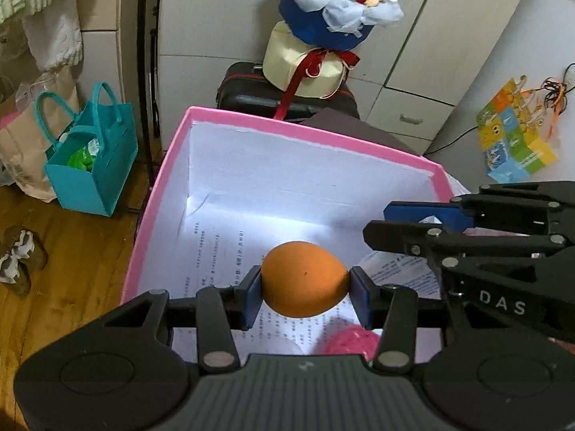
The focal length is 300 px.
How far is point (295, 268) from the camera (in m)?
0.13
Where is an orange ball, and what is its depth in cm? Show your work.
Pixel: (304, 280)
Edges: (261, 279), (348, 279)
Span in the image = 348 - 261 = 87 px
True span ≈ 4.1 cm
Distance from the camera = focal length · true span / span in the image = 300 · 4.1 / 87 = 14.1 cm
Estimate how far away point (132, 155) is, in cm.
81.6
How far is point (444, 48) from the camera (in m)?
0.80
